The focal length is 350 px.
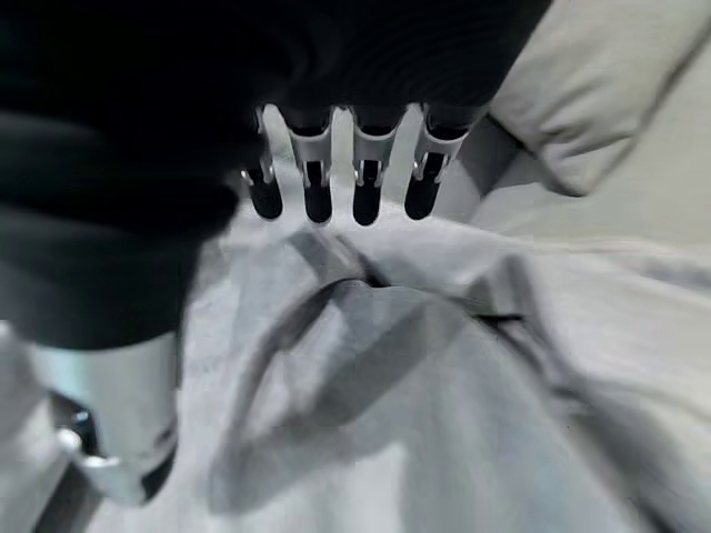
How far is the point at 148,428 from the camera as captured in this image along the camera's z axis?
0.07 metres

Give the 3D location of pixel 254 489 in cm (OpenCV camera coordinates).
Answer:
(-2.7, 6.6, 11.3)

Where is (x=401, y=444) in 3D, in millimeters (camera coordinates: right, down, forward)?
(21, 54, 118)

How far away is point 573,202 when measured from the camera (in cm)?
34.4

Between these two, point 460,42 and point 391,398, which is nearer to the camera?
point 460,42

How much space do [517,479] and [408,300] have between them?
75 mm

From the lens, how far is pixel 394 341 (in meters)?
0.14

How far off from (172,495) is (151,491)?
0.132 ft

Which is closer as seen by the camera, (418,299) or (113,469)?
(113,469)

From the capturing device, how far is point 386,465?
114mm

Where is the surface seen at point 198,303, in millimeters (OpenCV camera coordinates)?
(-63, 9, 159)

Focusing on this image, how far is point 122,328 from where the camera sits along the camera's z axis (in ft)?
0.19

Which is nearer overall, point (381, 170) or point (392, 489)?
point (392, 489)

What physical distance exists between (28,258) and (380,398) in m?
0.11

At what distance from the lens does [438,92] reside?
0.240ft

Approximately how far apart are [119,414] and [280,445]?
0.07 m

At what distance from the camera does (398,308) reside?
6.04 inches

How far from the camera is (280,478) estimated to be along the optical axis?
0.377 ft

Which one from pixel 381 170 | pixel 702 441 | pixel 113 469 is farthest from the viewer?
pixel 381 170

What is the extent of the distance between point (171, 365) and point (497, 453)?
0.328 ft

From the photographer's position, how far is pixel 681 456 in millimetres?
103

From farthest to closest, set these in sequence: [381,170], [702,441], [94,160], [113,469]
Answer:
[381,170]
[702,441]
[113,469]
[94,160]
